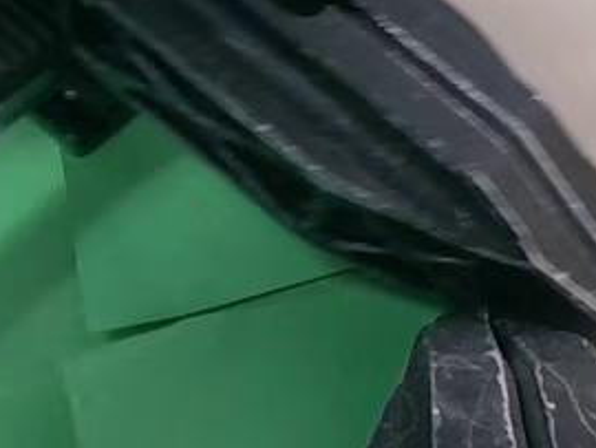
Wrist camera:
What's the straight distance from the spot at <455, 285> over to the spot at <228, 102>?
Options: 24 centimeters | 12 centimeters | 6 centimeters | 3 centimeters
3 centimeters
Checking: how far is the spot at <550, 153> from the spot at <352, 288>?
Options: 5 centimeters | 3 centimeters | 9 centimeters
3 centimeters
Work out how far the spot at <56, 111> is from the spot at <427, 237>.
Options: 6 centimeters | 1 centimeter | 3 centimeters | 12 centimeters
6 centimeters
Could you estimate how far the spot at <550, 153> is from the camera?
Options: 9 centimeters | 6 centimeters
9 centimeters
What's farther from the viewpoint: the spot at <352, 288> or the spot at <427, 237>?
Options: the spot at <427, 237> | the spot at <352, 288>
the spot at <352, 288>
